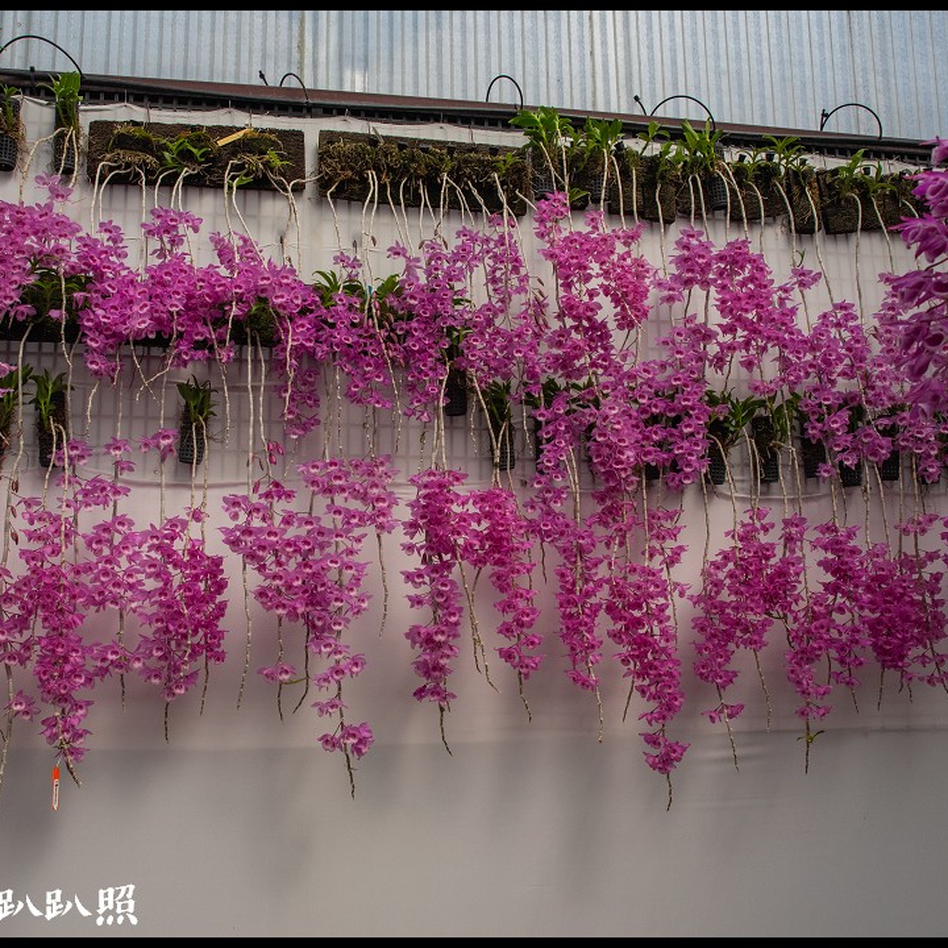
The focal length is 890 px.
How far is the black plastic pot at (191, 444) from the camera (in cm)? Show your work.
Opposite edges: (192, 425), (192, 467)
Real size ≈ 9.9 cm
Size in the image = 467 - 425 = 42 px
Distance = focal length · real size / size in the image = 890 · 9.9 / 42 = 209.8 cm
